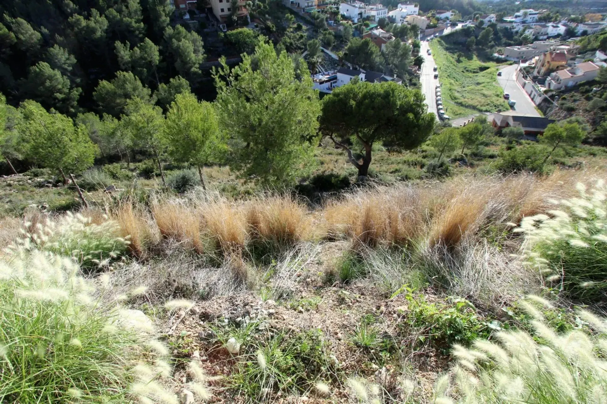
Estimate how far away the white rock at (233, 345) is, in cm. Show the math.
Opposite edges: (233, 337), (233, 354)
True span ≈ 12.0 cm
Span in pixels = 354 - 337 = 17 px
Focal length ≈ 270 px
Depth = focal length · true span / span in pixels = 270 · 12.0 / 17 = 190.6 cm
